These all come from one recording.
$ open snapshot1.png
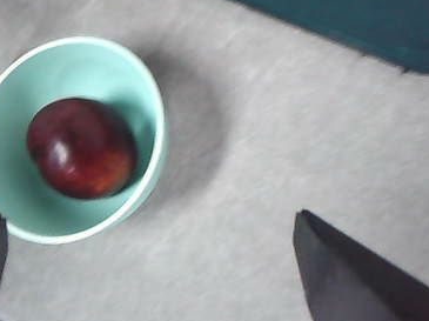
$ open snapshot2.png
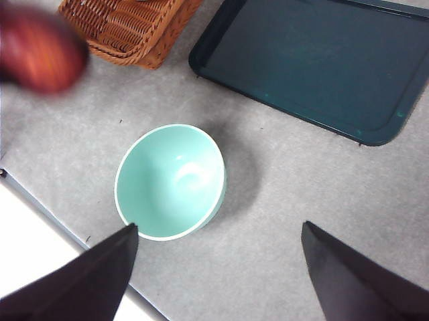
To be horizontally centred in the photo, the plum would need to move right.
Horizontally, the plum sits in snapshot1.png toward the left.
